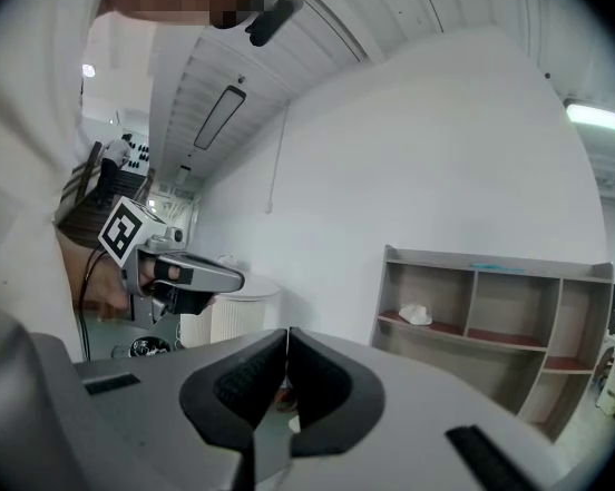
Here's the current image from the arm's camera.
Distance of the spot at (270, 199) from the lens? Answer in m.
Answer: 1.382
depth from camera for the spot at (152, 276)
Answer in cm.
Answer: 16.4
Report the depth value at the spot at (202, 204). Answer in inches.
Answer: 121.6
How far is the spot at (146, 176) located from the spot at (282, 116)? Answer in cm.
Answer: 295.1
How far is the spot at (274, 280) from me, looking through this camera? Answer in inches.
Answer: 48.6
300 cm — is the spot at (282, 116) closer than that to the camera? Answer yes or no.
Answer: yes
